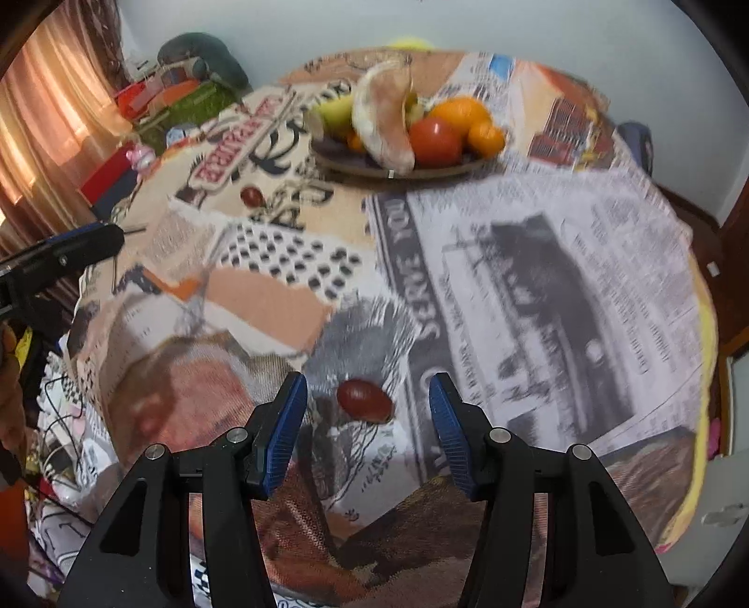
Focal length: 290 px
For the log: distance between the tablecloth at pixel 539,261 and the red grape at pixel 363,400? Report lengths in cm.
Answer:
~14.9 centimeters
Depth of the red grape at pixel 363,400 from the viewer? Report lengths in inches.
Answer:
~5.2 inches
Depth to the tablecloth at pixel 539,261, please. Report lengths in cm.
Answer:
~17.3 centimeters
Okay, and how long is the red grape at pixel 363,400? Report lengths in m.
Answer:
~0.029 meters
